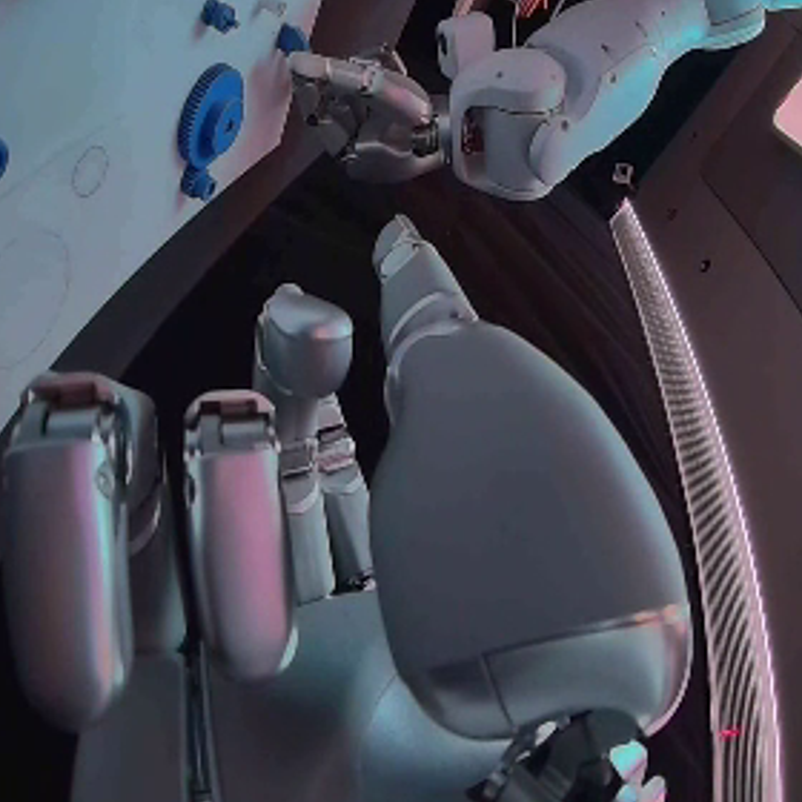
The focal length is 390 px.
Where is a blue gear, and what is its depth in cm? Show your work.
Location: (213, 113)
Edge pixels: (196, 166), (229, 65)
Span in pixels = √((229 − 196)² + (166 − 65)²) = 106 px
True span ≈ 5.8 cm
Depth = focal length × true span ÷ span in pixels = 390 × 5.8 ÷ 106 = 21.3 cm
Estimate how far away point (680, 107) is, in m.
2.086
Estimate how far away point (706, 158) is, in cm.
183.2
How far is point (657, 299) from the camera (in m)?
1.852
